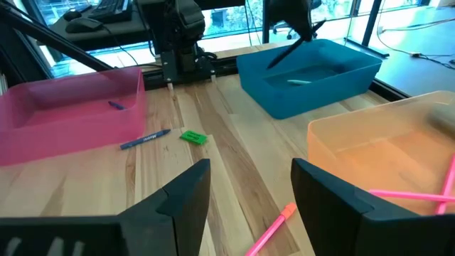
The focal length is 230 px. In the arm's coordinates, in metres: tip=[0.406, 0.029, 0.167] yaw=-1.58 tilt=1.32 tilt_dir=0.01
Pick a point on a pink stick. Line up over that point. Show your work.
Pink stick: pixel (274, 227)
Going straight down, the gripper lands: below the picture
Gap right in the picture ~ 0.025 m
Gap up in the picture ~ 0.071 m
Picture right, in the arm's axes = (cos(yaw), sin(yaw)) = (cos(-1.58), sin(-1.58)) = (-0.009, -1.000)
Picture up, in the arm's axes = (-sin(yaw), cos(yaw)) = (1.000, -0.009)
Move = gap right * picture right + gap up * picture up = 0.025 * (-0.009, -1.000) + 0.071 * (1.000, -0.009) = (0.071, -0.026) m
Target = tip + move = (0.406, 0.029) + (0.071, -0.026) = (0.477, 0.003) m
Distance to move = sqrt(0.071**2 + (-0.026)**2) = 0.076 m
Lined up already (within 0.02 m)? 0.076 >= 0.02, so no
